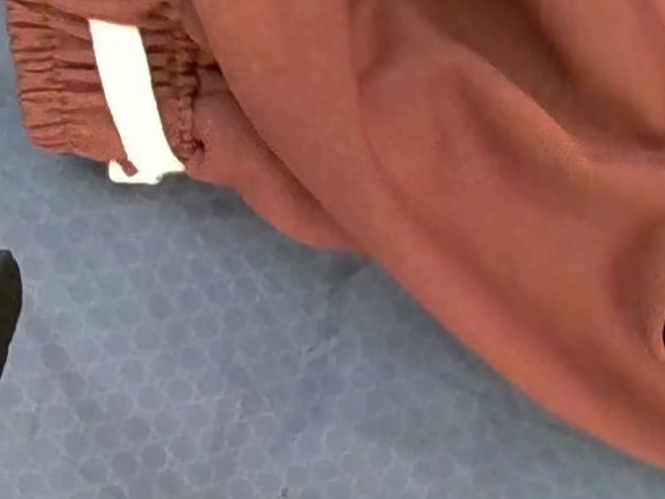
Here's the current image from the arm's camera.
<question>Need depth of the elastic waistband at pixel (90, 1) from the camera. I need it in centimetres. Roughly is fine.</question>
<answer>Close to 18 centimetres.</answer>
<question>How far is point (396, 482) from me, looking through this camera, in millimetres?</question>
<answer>231 millimetres or so.</answer>
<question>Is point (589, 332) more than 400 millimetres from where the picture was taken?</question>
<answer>no</answer>
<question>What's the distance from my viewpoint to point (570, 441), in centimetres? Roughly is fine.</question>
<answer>About 25 centimetres.</answer>
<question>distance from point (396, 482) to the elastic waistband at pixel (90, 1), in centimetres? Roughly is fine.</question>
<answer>Estimated: 14 centimetres.</answer>
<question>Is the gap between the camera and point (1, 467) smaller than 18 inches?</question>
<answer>yes</answer>
